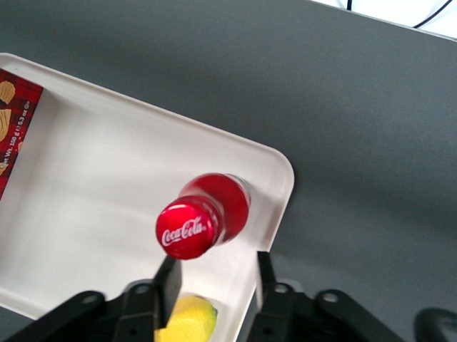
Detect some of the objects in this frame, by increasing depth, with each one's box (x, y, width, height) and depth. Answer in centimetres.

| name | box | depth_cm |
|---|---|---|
| red Coca-Cola bottle | [156, 173, 95, 86] | 12.3 |
| yellow lemon | [154, 296, 64, 46] | 26.2 |
| red snack box | [0, 68, 43, 132] | 28.9 |
| white plastic tray | [0, 54, 293, 287] | 31.3 |

